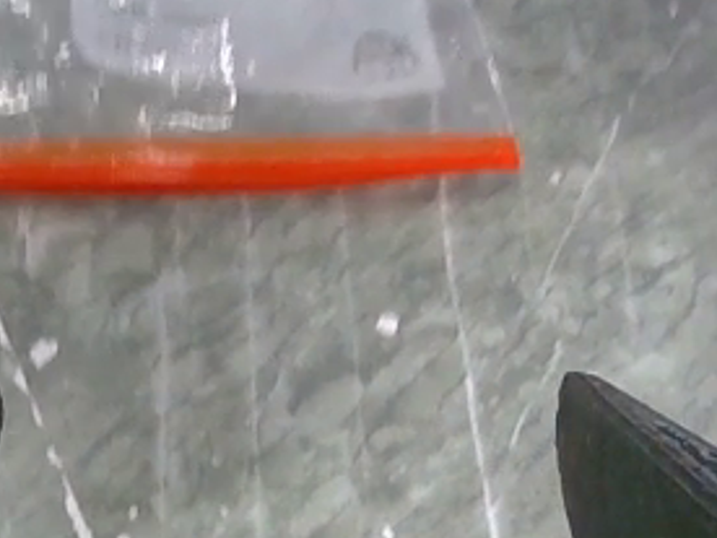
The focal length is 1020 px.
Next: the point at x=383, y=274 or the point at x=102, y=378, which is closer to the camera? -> point at x=102, y=378
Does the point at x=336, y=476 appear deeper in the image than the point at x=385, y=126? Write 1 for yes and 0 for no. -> 0
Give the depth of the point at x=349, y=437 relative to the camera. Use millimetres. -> 321
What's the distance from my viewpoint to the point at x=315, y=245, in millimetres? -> 342
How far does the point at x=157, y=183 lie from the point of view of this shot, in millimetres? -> 324
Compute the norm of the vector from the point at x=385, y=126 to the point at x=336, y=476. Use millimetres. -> 130
